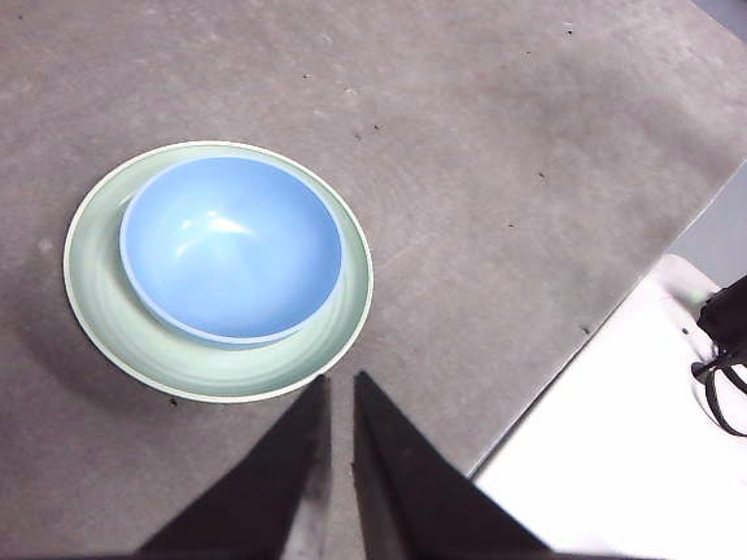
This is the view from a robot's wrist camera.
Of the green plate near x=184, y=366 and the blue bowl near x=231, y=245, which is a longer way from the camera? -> the blue bowl
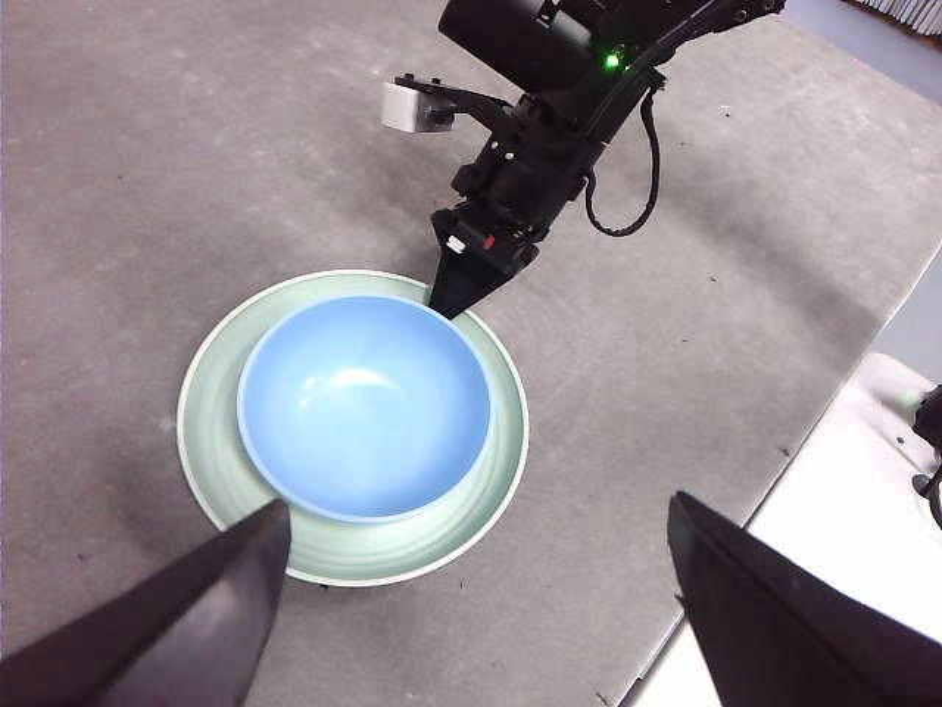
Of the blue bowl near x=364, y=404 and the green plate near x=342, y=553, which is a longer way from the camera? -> the blue bowl
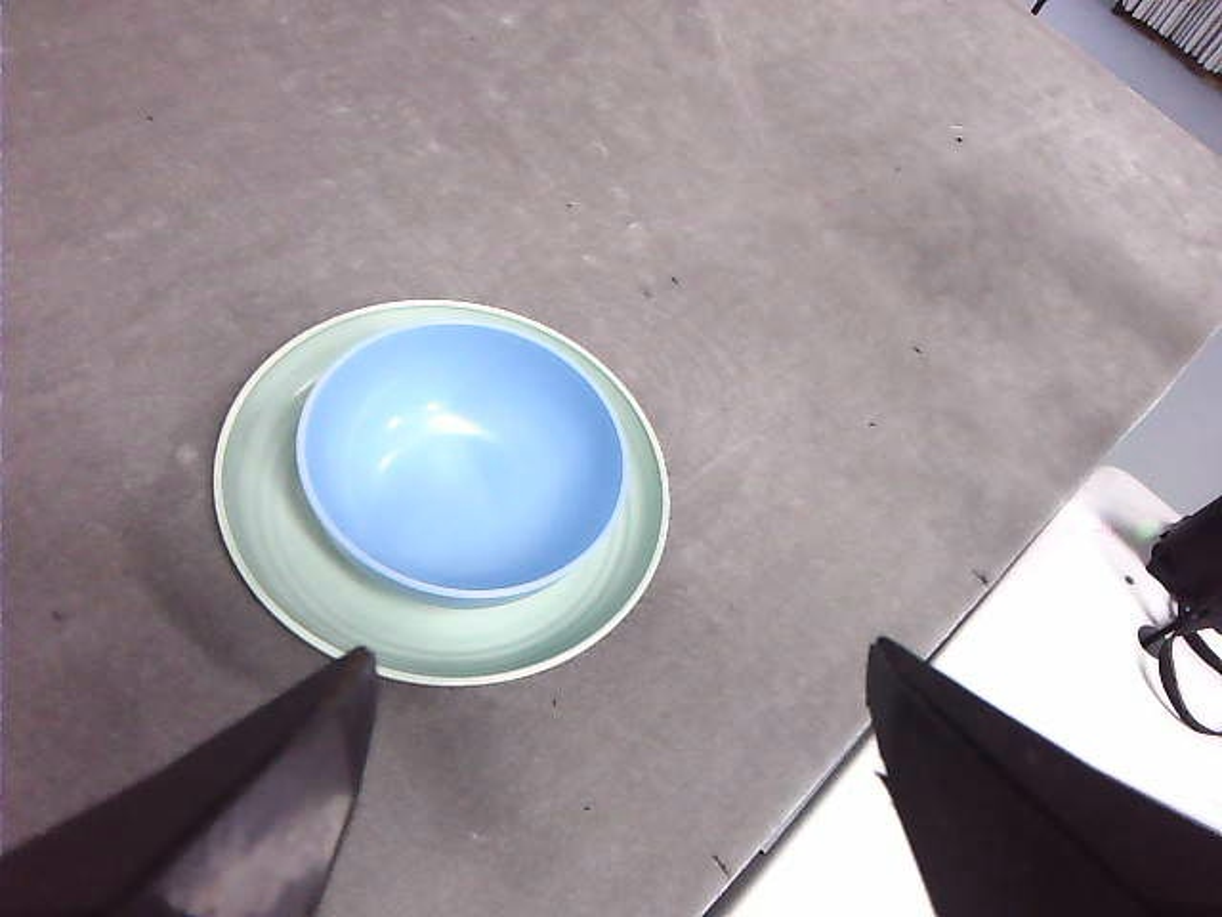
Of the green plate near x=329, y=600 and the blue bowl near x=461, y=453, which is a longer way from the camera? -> the blue bowl
